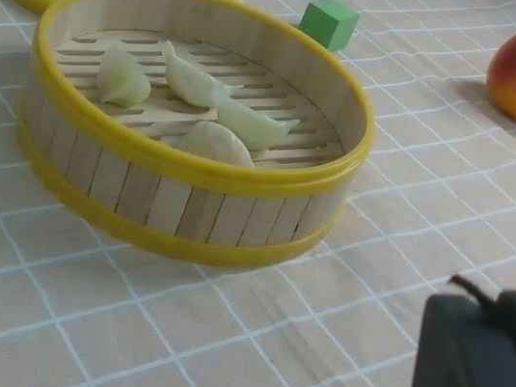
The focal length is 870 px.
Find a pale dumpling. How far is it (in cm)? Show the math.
Location: (122, 76)
Edges: (98, 70), (149, 82)
Apparent span = √((149 − 98)² + (82 − 70)²) = 52 px
Real span ≈ 3.4 cm
Depth = focal length × real span ÷ apparent span = 870 × 3.4 ÷ 52 = 56.9 cm
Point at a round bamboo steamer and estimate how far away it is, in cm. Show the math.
Location: (207, 211)
Edges: (33, 72), (349, 178)
Apparent span = √((349 − 33)² + (178 − 72)²) = 333 px
Real span ≈ 19.5 cm
Depth = focal length × real span ÷ apparent span = 870 × 19.5 ÷ 333 = 50.9 cm
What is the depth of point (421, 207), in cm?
63.7
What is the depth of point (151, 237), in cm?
49.5
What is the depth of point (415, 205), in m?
0.636
